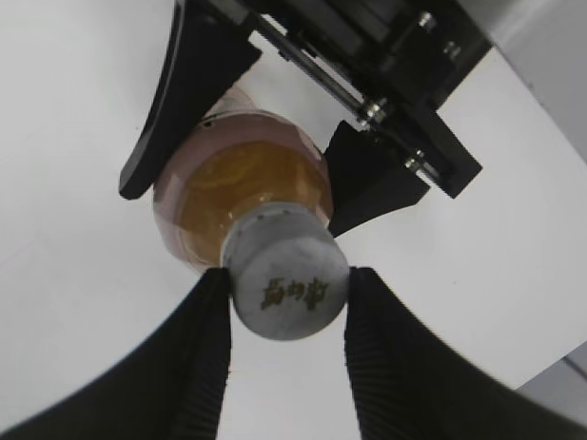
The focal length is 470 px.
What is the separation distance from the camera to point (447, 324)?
43.9cm

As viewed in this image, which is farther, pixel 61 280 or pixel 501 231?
pixel 501 231

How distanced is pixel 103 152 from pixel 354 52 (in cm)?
20.9

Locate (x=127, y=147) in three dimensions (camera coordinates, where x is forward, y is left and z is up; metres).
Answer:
(0.298, 0.105, 0.046)

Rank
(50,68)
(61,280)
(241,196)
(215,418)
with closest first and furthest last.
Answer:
(215,418), (241,196), (50,68), (61,280)

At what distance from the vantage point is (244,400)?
391 millimetres

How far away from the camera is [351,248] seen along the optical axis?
37.8 cm

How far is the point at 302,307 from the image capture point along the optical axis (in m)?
0.113

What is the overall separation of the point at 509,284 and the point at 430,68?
370mm

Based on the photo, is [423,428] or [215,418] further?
[215,418]

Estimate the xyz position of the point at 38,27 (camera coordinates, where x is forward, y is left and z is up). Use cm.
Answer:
(26.2, 14.3, 10.9)

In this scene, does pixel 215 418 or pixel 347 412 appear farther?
pixel 347 412

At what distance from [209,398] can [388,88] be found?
0.325 feet

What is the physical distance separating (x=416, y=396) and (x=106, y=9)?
0.921 feet

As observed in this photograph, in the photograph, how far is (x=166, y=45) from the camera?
28.6 cm

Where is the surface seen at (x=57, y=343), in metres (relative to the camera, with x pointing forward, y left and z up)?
(0.323, 0.160, -0.084)

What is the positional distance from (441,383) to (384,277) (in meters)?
0.332

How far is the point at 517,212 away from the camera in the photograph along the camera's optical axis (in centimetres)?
42.3

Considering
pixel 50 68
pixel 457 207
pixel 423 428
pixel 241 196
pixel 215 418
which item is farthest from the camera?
pixel 457 207

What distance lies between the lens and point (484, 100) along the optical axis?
375mm

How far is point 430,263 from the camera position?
40.9cm

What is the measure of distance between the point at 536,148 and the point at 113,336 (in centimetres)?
37.5

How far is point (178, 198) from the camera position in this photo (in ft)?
0.487
